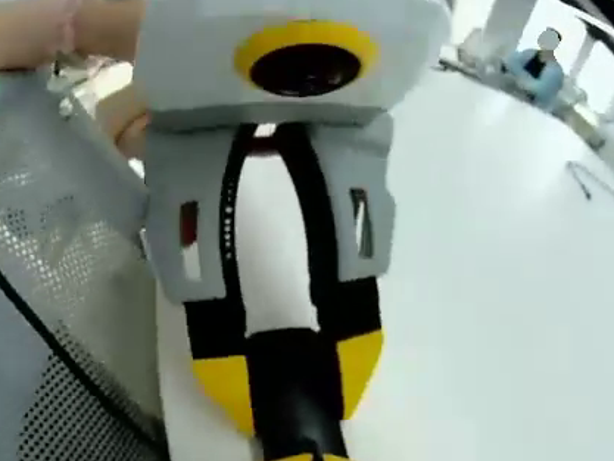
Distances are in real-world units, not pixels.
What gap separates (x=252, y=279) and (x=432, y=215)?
0.496ft

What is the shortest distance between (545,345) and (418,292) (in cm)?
11.1

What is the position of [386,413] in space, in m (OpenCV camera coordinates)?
(0.040, 0.087, 0.129)

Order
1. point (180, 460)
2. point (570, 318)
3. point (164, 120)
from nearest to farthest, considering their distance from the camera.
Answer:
point (164, 120), point (180, 460), point (570, 318)

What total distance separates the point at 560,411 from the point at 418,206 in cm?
19.1

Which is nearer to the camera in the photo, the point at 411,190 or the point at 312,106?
the point at 312,106

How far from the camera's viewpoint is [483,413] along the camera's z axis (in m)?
0.131

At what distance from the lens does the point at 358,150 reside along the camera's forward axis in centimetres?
10.7

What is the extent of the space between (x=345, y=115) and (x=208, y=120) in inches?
1.62

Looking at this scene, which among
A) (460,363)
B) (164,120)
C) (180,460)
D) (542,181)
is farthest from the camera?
(542,181)

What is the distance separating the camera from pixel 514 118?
54.5 centimetres

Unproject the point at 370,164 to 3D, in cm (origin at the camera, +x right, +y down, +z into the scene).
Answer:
(2.2, -2.4, 10.8)

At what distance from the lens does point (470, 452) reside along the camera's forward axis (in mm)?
115

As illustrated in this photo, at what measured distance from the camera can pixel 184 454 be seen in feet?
0.346

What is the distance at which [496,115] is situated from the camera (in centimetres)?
50.8

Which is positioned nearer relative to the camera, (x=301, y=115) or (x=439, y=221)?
(x=301, y=115)

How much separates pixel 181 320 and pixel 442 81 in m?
0.675

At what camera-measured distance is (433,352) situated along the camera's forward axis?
15.5 cm

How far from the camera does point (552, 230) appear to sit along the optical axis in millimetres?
268

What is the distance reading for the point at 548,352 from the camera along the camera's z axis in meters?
0.162

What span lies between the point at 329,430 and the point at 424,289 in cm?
11.2

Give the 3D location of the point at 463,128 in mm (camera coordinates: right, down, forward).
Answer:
(218, -158, 395)

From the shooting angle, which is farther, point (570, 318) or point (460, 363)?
point (570, 318)
